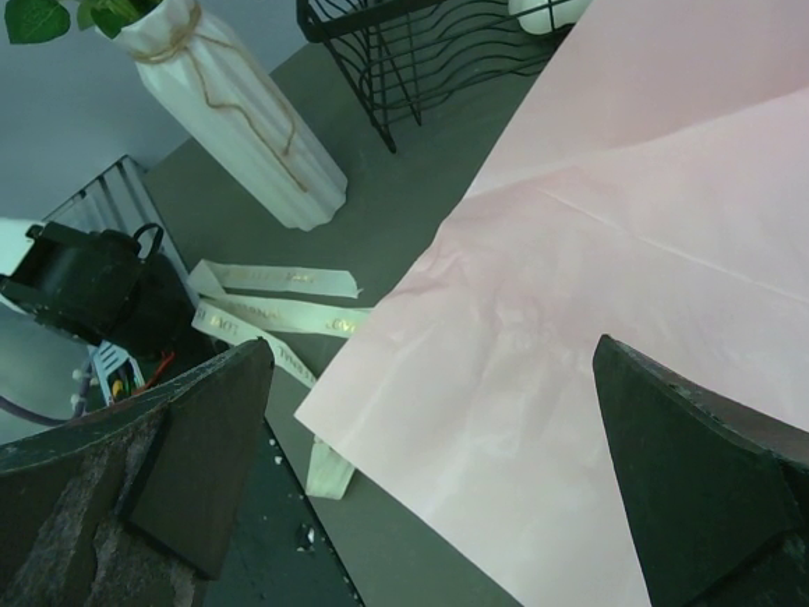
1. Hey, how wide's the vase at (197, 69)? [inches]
about 3.0 inches
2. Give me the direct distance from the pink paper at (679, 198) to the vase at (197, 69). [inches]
about 14.9 inches
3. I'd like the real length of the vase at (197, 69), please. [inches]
about 9.1 inches
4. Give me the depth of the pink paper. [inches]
about 17.1 inches
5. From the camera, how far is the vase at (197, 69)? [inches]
about 15.3 inches
